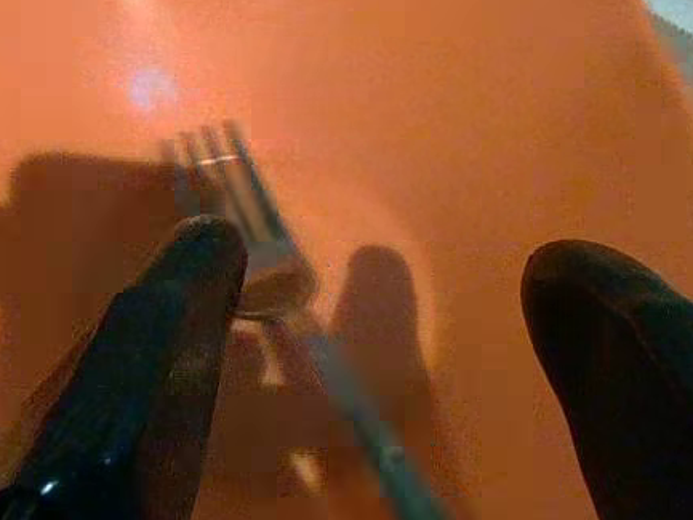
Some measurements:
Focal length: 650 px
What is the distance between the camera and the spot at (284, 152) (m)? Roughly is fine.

Around 0.17 m.

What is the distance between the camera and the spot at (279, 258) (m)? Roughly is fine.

Around 0.16 m.

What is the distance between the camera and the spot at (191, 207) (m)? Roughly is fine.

Around 0.16 m.

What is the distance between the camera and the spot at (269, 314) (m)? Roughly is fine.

Around 0.16 m.

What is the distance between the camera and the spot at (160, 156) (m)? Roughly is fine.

Around 0.16 m.

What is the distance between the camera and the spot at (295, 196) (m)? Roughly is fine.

Around 0.17 m.

